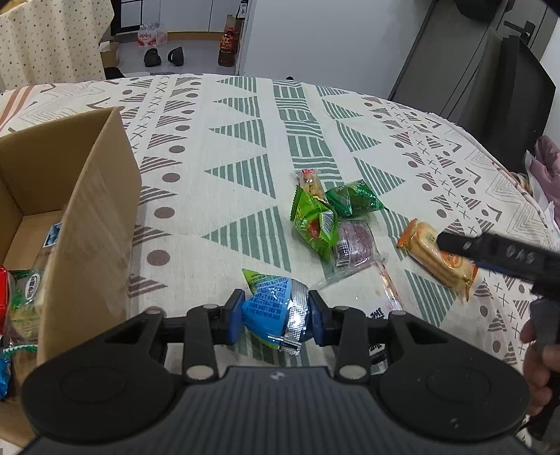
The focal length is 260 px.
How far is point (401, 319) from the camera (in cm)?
8.7
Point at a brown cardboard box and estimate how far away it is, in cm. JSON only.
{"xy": [78, 160], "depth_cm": 15.9}
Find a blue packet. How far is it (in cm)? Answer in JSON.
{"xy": [275, 313], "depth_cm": 12.8}
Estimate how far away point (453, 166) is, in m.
0.378
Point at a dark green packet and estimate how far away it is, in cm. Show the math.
Pixel: (354, 200)
Endpoints: (349, 183), (359, 216)
Apparent span = sqrt((359 - 349)^2 + (216 - 183)^2) = 34 px
Physical span ≈ 3.4 cm
Distance from the camera = focal length * physical span / apparent span = 260 * 3.4 / 34 = 26.0 cm
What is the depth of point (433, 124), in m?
0.464
